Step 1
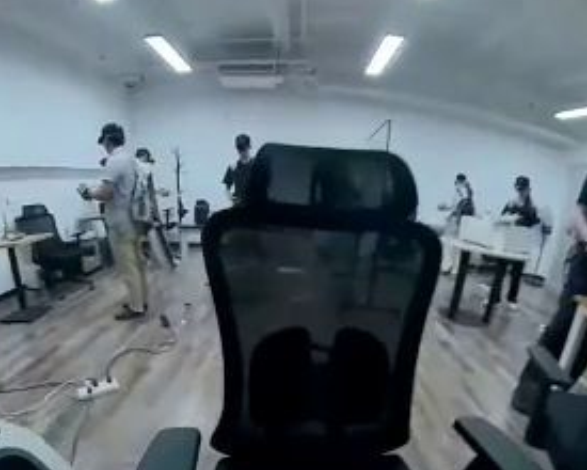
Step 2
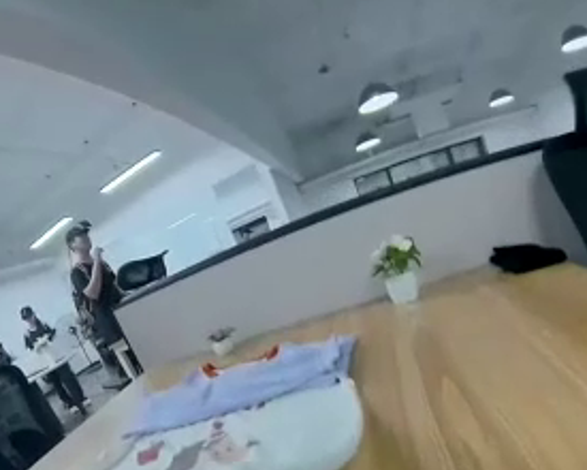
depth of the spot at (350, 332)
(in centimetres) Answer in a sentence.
Measured from the camera, the spot at (350, 332) is 66 cm away.
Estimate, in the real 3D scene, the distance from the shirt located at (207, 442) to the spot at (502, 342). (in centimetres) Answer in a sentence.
Going straight from the shirt located at (207, 442) to the spot at (502, 342) covers 44 cm.
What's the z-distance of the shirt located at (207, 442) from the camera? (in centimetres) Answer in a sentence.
The shirt located at (207, 442) lies at roughly 37 cm from the camera.
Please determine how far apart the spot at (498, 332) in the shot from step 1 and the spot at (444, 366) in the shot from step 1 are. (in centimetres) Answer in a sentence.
Between the spot at (498, 332) in the shot from step 1 and the spot at (444, 366) in the shot from step 1, the distance is 122 cm.
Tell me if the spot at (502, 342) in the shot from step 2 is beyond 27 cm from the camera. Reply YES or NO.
YES
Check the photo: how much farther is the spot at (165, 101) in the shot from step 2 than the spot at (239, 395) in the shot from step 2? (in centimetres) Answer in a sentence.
The range offset of the spot at (165, 101) in the shot from step 2 beyond the spot at (239, 395) in the shot from step 2 is 169 cm.
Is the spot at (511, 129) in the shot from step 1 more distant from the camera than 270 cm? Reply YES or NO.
YES
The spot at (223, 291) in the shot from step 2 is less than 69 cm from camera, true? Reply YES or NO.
NO
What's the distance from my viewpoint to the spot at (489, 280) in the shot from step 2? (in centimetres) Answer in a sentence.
The distance between the lens and the spot at (489, 280) in the shot from step 2 is 67 cm.
